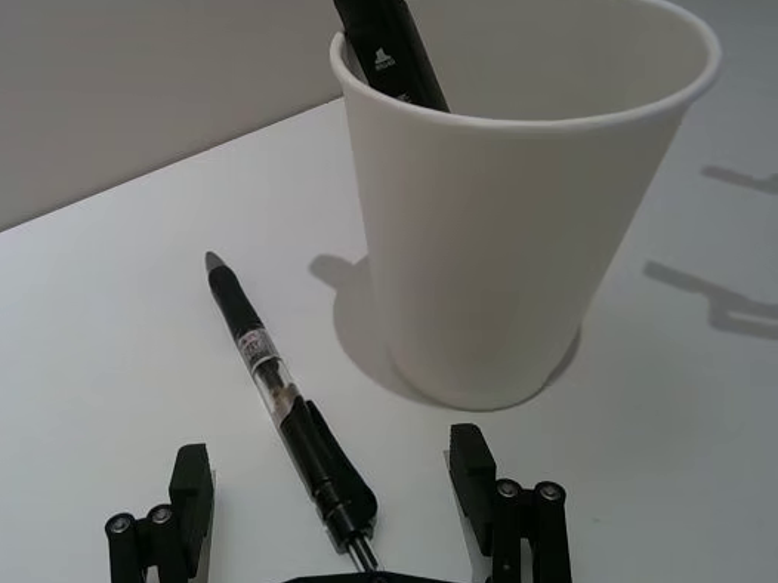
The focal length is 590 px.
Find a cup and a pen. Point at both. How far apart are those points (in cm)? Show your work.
Cup: at (527, 197), depth ~ 12.2 cm
Pen: at (283, 404), depth ~ 19.0 cm
Gap across the image ~ 8.1 cm
Depth gap = 19.0 - 12.2 = 6.8 cm
Total distance = sqrt(gap across the image**2 + depth gap**2) = sqrt(8.1**2 + 6.8**2) = 10.6 cm
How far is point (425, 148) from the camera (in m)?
0.12
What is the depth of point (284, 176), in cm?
31.1
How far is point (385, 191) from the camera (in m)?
0.14
